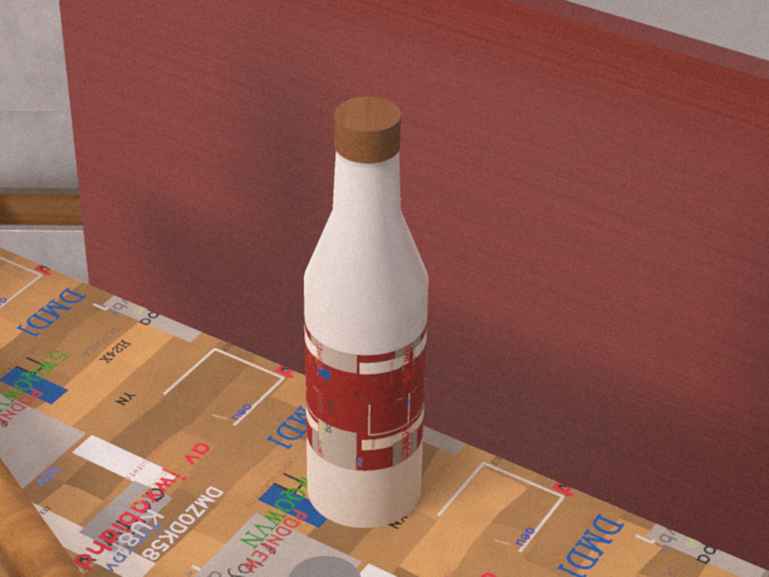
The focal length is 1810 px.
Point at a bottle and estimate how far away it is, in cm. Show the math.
Location: (365, 332)
Edge pixels: (305, 312), (426, 312)
Size in the image = 426 - 305 = 121 px
Real size ~ 5.8 cm
Distance from the camera = focal length * real size / size in the image = 1810 * 5.8 / 121 = 86.8 cm
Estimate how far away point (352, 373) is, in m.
0.872
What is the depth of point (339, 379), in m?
0.877
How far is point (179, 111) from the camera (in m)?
1.292
